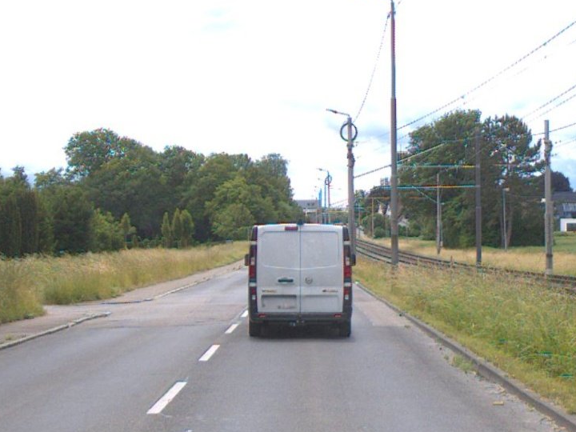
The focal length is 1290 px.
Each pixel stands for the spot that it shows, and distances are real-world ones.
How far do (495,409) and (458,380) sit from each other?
2.82 m

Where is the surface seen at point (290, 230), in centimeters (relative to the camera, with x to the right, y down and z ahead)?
(5, 24, 2200)

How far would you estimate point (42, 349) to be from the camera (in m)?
22.1

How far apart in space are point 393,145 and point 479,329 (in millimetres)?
19247

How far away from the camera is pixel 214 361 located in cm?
1820

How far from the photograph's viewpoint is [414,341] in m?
22.2

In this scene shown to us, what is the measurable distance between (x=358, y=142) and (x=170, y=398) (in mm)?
61643

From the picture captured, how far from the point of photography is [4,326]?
28302 mm

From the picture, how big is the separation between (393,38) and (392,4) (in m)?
1.00

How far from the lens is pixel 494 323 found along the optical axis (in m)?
18.9

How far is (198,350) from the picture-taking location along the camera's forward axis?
19.8 metres

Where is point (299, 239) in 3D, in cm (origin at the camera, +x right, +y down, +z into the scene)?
(20, 38, 2199)

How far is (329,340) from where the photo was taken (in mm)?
22405

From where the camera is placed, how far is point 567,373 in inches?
556

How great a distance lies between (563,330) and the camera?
47.7 feet

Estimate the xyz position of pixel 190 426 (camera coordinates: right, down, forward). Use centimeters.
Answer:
(-86, 177, 1141)
